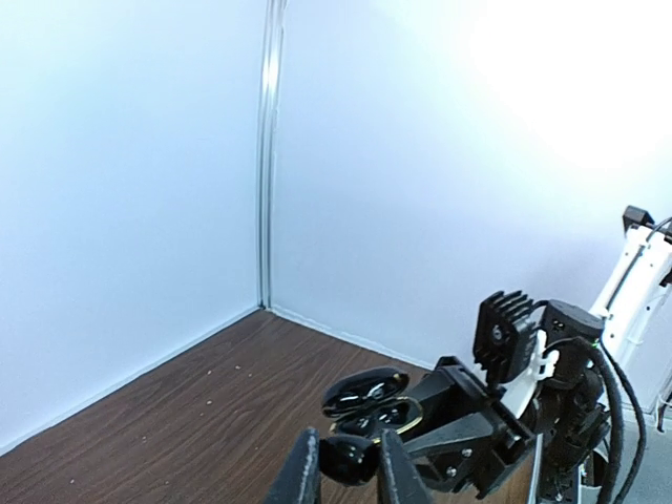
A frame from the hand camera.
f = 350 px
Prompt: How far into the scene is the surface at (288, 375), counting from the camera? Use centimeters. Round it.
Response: 66 centimetres.

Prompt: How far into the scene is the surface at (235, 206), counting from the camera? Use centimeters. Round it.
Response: 79 centimetres.

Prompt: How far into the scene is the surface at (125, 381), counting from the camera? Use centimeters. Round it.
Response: 57 centimetres.

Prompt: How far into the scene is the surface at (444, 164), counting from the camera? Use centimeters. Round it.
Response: 64 centimetres.

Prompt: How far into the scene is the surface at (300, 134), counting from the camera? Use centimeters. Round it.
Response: 77 centimetres.

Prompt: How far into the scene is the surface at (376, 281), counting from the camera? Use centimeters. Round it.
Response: 78 centimetres.

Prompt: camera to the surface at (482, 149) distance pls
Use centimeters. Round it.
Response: 60 centimetres.

